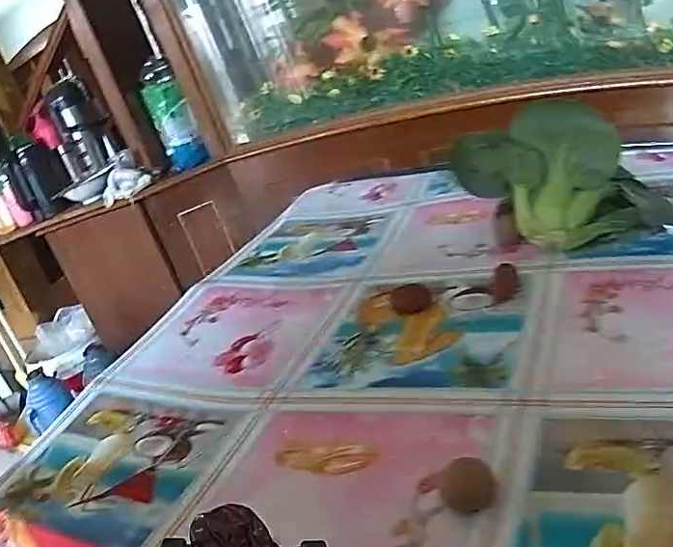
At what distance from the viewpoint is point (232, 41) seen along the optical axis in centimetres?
140.8

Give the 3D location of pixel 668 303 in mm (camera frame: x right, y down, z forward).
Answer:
(192, 7, 305)

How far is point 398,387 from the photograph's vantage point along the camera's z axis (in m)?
0.308

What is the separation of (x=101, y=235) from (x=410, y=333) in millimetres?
1332

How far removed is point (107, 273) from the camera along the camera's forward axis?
1576 mm

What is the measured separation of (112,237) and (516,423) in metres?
1.420

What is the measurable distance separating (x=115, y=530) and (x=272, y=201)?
1.264 meters

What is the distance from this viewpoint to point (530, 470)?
0.741 ft

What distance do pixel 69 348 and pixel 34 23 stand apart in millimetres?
4099

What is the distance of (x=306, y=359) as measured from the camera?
14.30 inches

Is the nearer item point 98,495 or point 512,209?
point 98,495

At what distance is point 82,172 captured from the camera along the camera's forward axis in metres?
1.663

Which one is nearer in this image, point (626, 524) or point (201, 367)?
point (626, 524)

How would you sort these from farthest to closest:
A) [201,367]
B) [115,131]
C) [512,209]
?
[115,131]
[512,209]
[201,367]

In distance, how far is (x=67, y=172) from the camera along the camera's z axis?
163.5 cm

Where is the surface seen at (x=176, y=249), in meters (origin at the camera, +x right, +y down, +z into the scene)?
(-0.408, -0.069, 1.505)

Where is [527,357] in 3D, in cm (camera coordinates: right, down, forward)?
(10.1, 4.0, 29.9)

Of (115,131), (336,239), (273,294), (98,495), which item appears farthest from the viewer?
(115,131)

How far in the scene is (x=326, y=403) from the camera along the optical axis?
0.312 m

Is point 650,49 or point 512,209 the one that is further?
point 650,49

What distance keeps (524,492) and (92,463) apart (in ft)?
0.783

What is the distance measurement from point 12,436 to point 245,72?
4.998 feet

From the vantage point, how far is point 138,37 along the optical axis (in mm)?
1523
